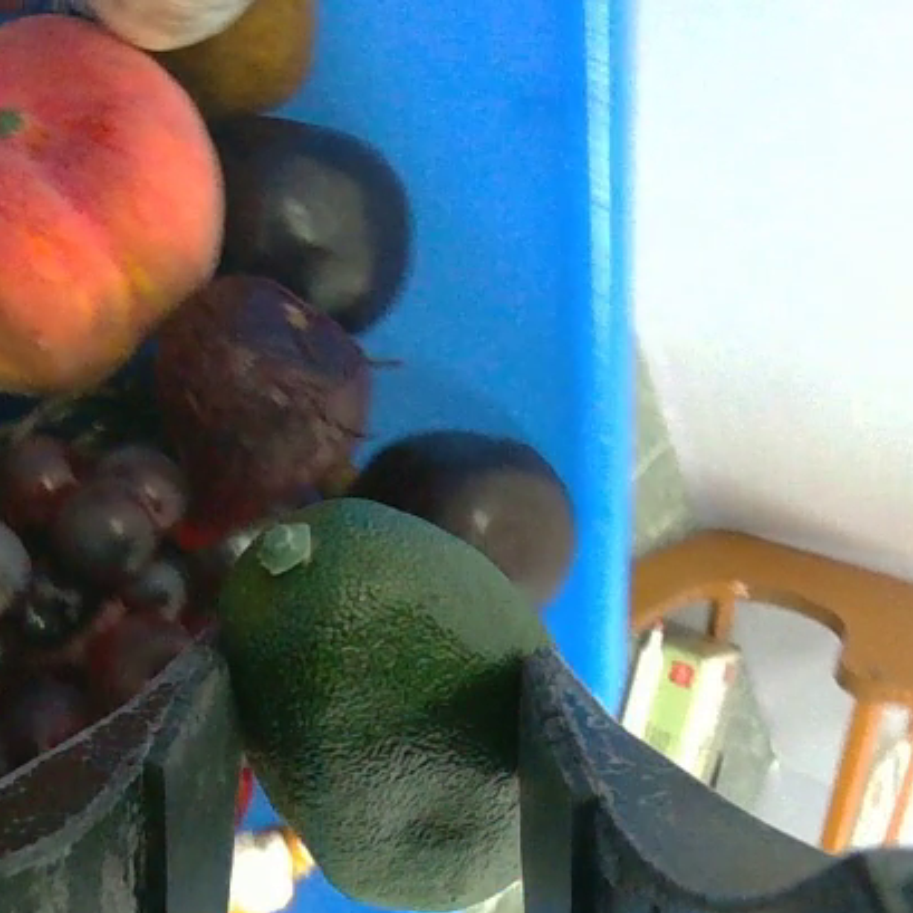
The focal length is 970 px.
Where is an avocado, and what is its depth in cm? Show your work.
Position in the image: (380, 630)
Endpoints: (348, 895), (397, 512)
Size in the image = √((397 - 348)² + (895 - 512)²) = 386 px
Physical size ≈ 5.7 cm
Distance = focal length × physical size / size in the image = 970 × 5.7 / 386 = 14.3 cm
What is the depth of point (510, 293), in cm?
25.4
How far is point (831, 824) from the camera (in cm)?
48.4
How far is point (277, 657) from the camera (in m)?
0.13
